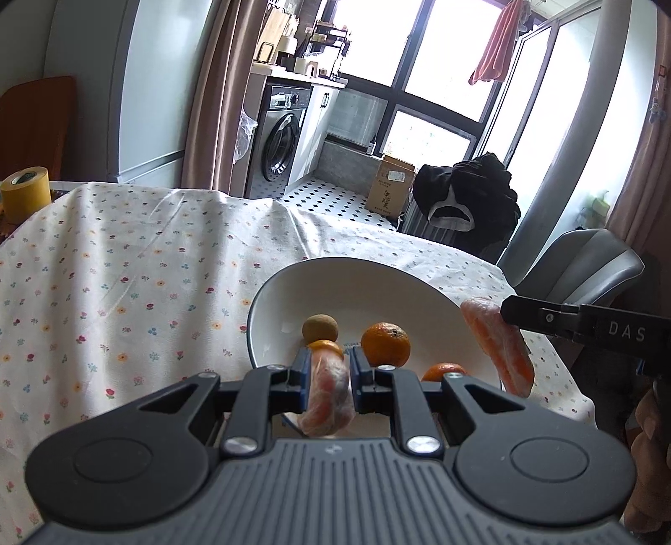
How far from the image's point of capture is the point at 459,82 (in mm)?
2077

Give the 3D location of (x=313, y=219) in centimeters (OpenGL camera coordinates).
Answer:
(-2.5, 8.4, -43.2)

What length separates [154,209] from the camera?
1.126 feet

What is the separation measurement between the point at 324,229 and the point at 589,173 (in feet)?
3.904

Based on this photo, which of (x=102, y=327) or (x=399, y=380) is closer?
(x=399, y=380)

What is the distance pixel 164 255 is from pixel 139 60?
2.335ft

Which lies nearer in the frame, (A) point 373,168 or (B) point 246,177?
(B) point 246,177

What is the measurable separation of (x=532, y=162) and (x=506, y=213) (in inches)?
24.27

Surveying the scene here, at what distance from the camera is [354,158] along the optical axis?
8.480 ft

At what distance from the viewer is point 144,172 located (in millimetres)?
812

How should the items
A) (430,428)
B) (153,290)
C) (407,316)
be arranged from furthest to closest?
(407,316) > (153,290) > (430,428)

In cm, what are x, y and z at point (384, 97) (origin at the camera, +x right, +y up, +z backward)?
(45.7, 156.2, -233.5)

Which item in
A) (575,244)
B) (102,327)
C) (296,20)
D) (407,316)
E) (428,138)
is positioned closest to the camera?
(102,327)

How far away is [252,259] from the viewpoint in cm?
31.9

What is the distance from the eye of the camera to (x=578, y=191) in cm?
92.3

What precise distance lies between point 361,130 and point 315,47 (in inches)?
35.10

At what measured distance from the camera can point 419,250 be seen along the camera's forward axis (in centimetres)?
45.5

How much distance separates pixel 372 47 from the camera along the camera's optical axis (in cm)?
214.7

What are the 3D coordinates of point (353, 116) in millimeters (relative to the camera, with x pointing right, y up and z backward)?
(197, 1461, -2525)

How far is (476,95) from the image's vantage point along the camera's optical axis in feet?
6.862

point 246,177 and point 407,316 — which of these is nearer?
point 407,316

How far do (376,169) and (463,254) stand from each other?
2228 mm

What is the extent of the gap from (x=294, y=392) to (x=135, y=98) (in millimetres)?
924
